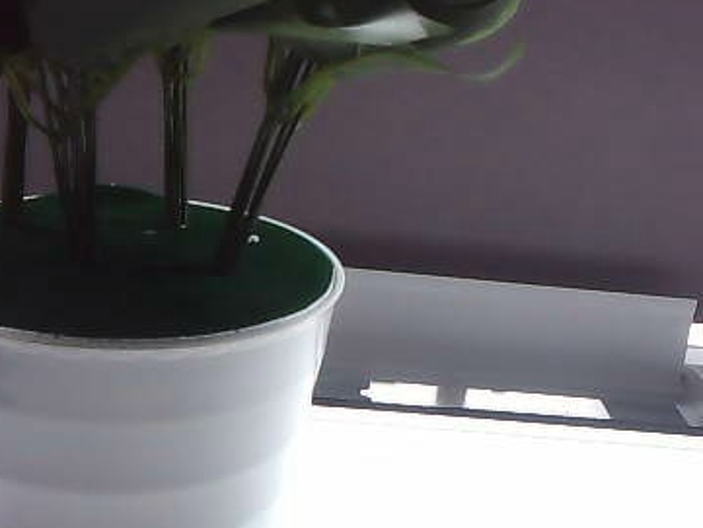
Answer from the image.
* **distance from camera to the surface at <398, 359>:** 585 millimetres.
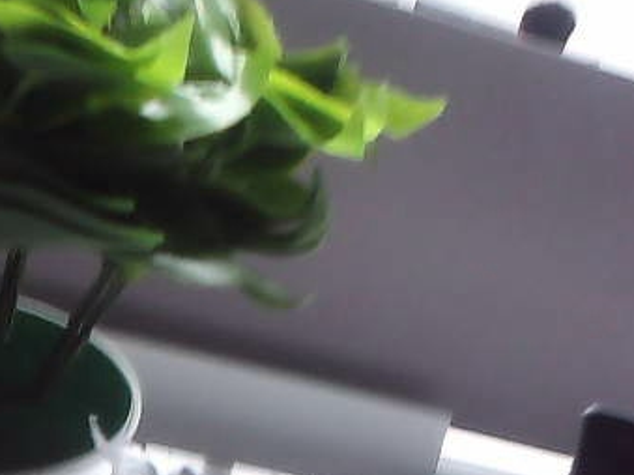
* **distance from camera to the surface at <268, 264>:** 651 millimetres.
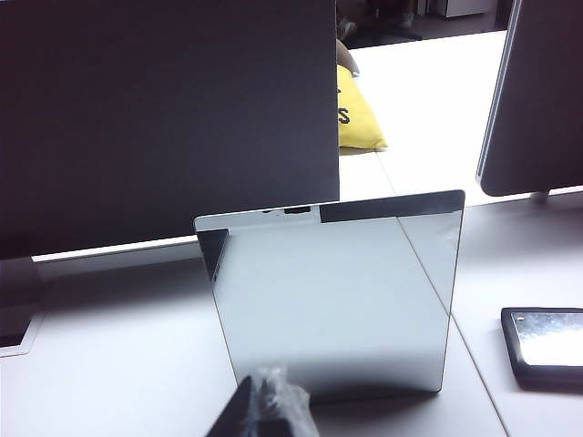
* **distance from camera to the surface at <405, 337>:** 372 millimetres.
